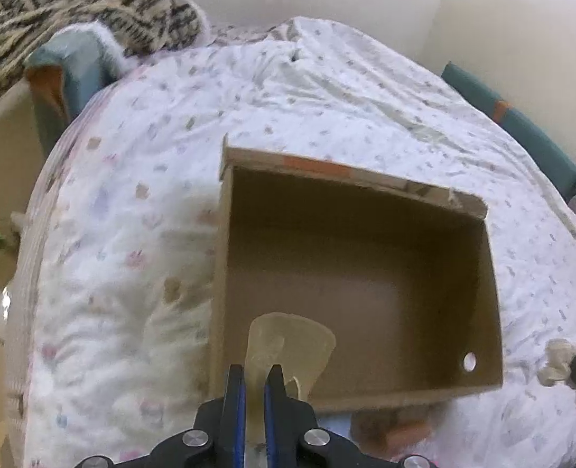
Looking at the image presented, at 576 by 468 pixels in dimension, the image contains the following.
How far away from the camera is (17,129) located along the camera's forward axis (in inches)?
19.23

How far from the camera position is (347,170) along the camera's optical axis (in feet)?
1.512

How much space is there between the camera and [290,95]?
0.828 metres

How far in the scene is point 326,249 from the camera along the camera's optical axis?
35.9cm

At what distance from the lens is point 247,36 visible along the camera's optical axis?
1.217 m

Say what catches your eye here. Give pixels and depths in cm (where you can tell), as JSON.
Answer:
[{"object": "striped knit blanket", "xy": [121, 6]}, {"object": "open cardboard box", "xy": [482, 299], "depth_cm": 30.4}, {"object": "white patterned duvet", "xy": [131, 256], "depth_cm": 32.0}]

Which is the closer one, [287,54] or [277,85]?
[277,85]

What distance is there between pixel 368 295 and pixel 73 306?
1.021ft

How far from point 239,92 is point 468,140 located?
0.725 metres

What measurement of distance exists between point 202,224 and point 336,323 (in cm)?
19.7

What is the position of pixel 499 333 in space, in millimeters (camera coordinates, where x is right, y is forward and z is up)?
(220, 272, -90)

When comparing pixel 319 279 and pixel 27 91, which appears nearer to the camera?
pixel 319 279

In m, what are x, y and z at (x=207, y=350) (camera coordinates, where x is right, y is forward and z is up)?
(-0.074, 0.281, -0.107)

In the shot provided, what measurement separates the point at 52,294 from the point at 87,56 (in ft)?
1.314

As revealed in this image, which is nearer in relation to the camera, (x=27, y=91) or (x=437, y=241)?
(x=437, y=241)

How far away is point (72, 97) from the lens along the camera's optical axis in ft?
1.256

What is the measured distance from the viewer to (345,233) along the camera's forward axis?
36.3 centimetres

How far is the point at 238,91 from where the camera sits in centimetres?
77.1
